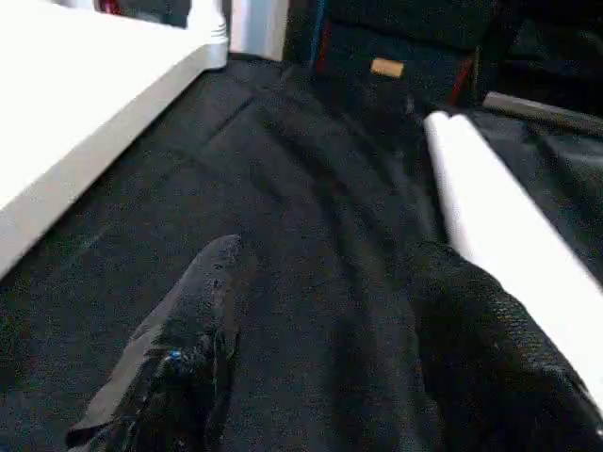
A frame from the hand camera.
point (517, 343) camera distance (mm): 68
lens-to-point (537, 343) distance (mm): 67
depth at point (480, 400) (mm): 73
